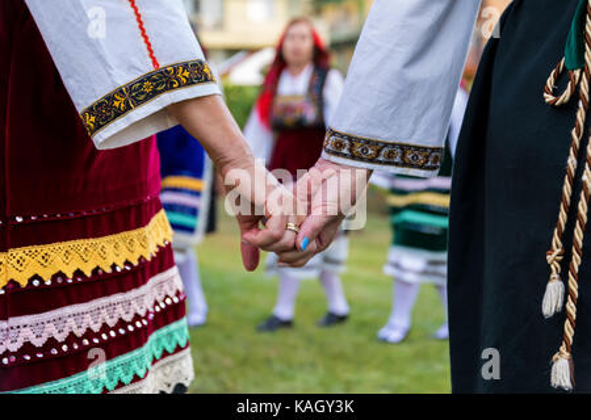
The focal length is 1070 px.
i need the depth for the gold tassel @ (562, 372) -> 4.4 feet
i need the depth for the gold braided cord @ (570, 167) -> 4.4 feet
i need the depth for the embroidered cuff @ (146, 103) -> 4.8 feet
